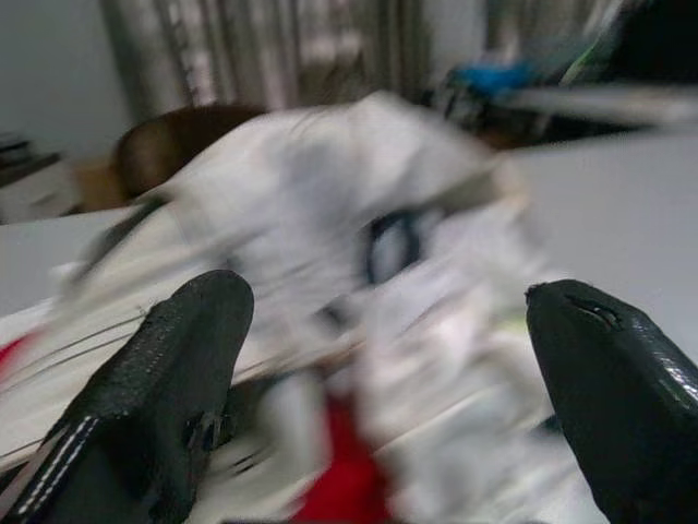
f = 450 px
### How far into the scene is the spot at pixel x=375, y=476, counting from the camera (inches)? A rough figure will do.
7 in

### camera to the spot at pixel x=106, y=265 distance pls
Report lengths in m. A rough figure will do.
0.15 m

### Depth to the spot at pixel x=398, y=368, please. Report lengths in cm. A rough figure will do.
20 cm

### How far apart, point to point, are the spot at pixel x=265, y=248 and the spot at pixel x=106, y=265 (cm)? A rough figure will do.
6 cm

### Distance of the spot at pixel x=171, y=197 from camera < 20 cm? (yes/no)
Yes

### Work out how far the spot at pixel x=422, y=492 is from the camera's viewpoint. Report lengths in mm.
185 mm

